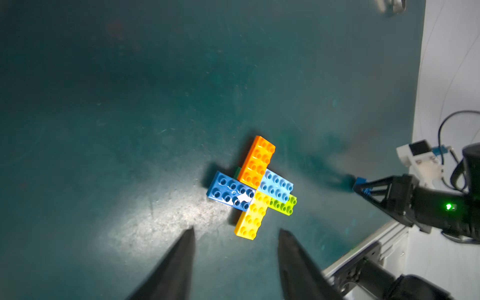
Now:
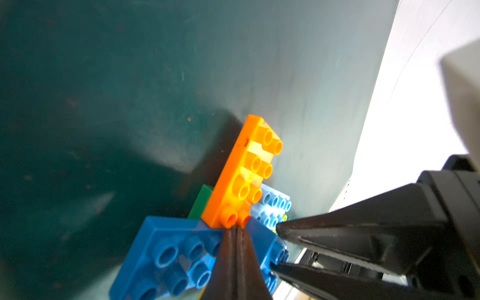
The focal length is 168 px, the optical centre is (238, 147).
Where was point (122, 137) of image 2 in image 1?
[216, 143]
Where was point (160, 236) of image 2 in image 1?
[225, 175]
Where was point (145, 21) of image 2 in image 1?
[224, 111]
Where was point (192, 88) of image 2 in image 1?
[237, 127]
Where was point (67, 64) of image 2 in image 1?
[207, 124]
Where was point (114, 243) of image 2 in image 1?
[210, 179]
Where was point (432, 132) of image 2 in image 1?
out of view
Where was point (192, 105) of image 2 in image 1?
[237, 133]
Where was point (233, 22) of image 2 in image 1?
[252, 103]
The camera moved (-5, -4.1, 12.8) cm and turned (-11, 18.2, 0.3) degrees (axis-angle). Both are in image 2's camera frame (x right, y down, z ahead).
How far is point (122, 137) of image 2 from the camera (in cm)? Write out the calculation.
Same point in image 1: (216, 143)
Lens distortion: small
With the camera's turn undone = (216, 143) rotated by (11, -18.2, -0.3) degrees = (156, 108)
Disparity in x = 156 − 122 = 34 px
Pixels from centre = 156 − 238 = -82 px
Depth = (focal length × move right − pixels from centre × move ahead) ÷ disparity = (168 × (-5) − (-82) × 12.8) ÷ 34 = (-840 − (-1049.6)) ÷ 34 = 209.6 ÷ 34 = 6.2 cm
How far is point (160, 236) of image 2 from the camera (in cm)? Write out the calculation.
Same point in image 1: (225, 175)
Lens distortion: small
With the camera's turn undone = (225, 175) rotated by (11, -18.2, -0.3) degrees = (168, 143)
Disparity in y = 143 − 236 = -93 px
Pixels from centre = 143 − 147 = -4 px
Depth = (focal length × move down − pixels from centre × move ahead) ÷ disparity = (168 × (-4.1) − (-4) × 12.8) ÷ (-93) = (-688.8 − (-51.2)) ÷ (-93) = -637.6 ÷ (-93) = 6.9 cm
